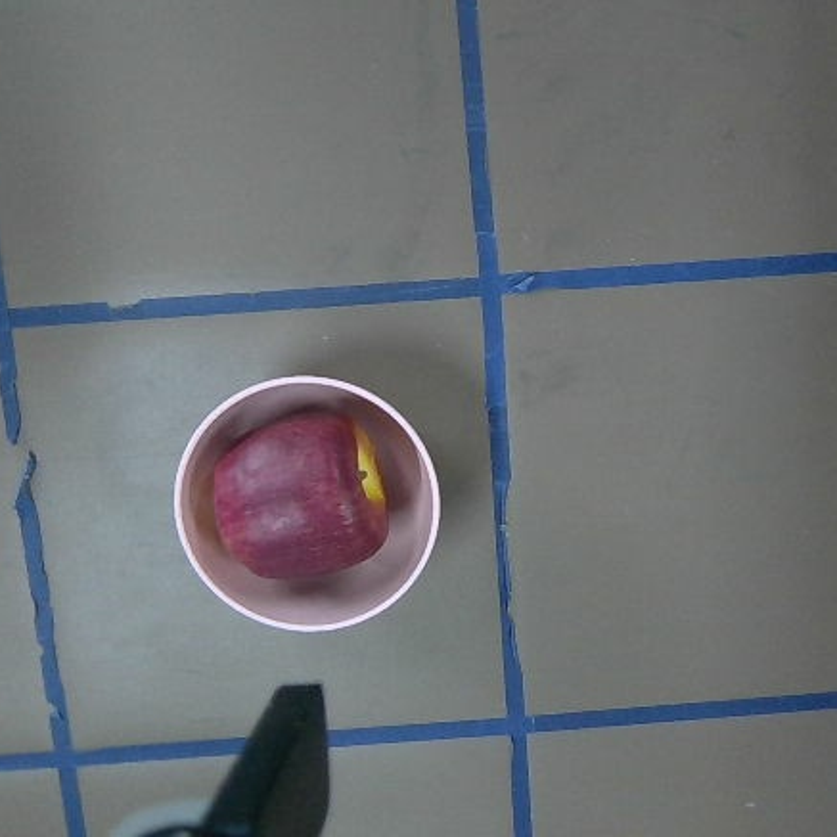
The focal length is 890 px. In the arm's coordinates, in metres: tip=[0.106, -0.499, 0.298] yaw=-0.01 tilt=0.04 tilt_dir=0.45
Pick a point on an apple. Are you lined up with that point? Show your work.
Apple: at (301, 512)
Spot straight below the gripper: (530, 443)
Error right in the picture ~ -0.104 m
Error up in the picture ~ -0.017 m
Picture right, in the arm's axes = (cos(yaw), sin(yaw)) = (cos(-0.01), sin(-0.01)) = (1.000, -0.010)
Picture up, in the arm's axes = (-sin(yaw), cos(yaw)) = (0.010, 1.000)
Move = error right * picture right + error up * picture up = -0.104 * (1.000, -0.010) + (-0.017) * (0.010, 1.000) = (-0.104, -0.016) m
Goal = tip + move = (0.106, -0.499) + (-0.104, -0.016) = (0.002, -0.515) m
Distance to move = sqrt((-0.104)**2 + (-0.016)**2) = 0.105 m
Lined up (within 0.02 m)? 0.105 >= 0.02, so no
